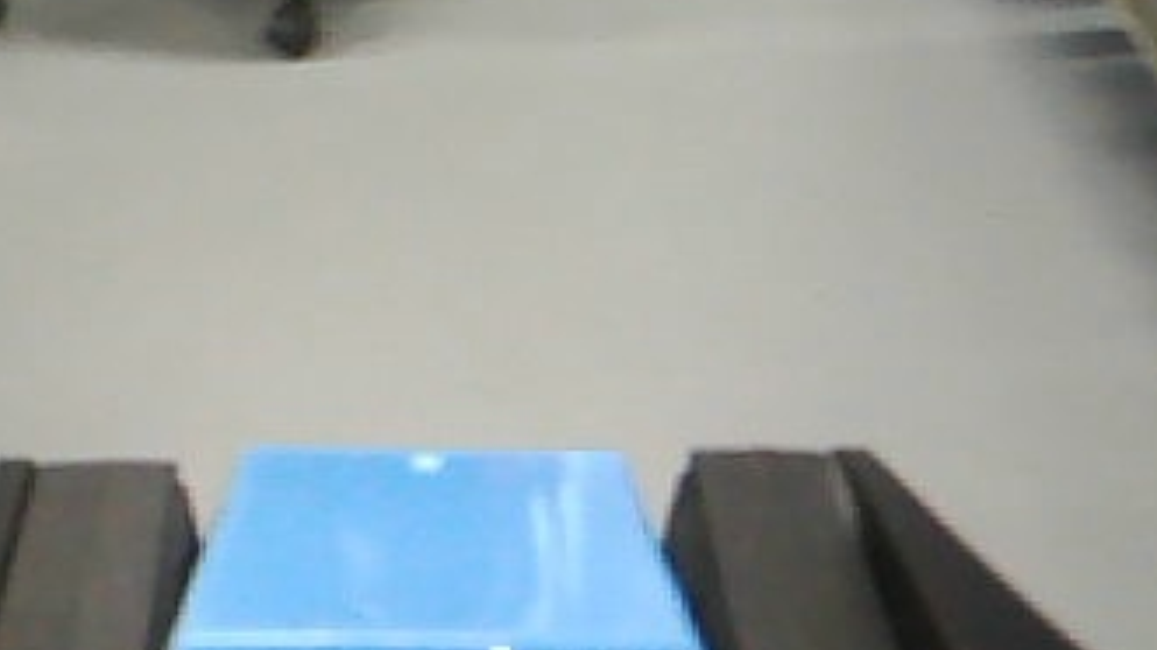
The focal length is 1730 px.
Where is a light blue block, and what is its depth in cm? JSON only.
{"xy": [428, 609], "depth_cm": 9.9}
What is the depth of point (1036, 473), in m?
1.462
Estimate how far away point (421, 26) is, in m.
1.966
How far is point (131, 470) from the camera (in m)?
0.113
